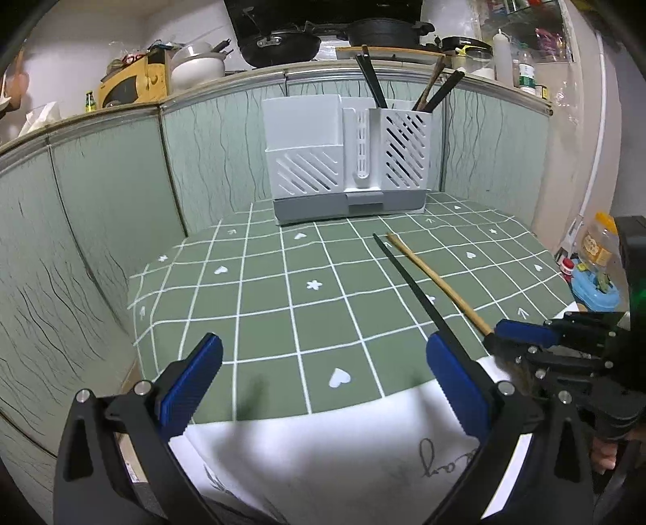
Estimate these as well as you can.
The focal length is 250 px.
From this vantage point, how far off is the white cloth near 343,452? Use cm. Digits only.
11.3

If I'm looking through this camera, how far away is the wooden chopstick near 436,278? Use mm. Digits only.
228

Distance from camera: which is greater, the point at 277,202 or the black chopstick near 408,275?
point at 277,202

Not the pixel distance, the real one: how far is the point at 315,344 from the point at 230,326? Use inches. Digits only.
2.9

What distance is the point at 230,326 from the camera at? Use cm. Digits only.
19.7

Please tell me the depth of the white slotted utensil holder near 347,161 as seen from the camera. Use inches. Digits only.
12.6

